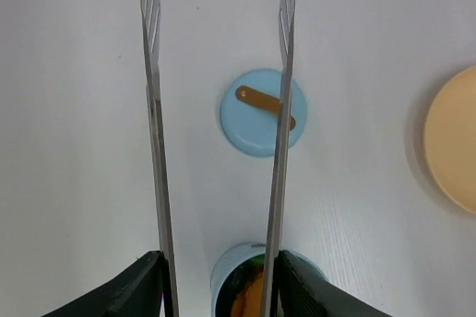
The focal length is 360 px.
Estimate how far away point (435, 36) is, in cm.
47.1
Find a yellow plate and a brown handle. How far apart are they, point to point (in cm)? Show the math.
Yellow plate: pixel (466, 120), depth ≈ 46.2 cm
Brown handle: pixel (251, 97), depth ≈ 43.3 cm
Gap in the image plane ≈ 28.3 cm
Depth gap = 46.2 - 43.3 = 2.9 cm
Total distance = sqrt(gap in the image plane^2 + depth gap^2) = sqrt(28.3^2 + 2.9^2) = 28.4 cm
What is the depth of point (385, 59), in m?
0.468
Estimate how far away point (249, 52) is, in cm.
46.6
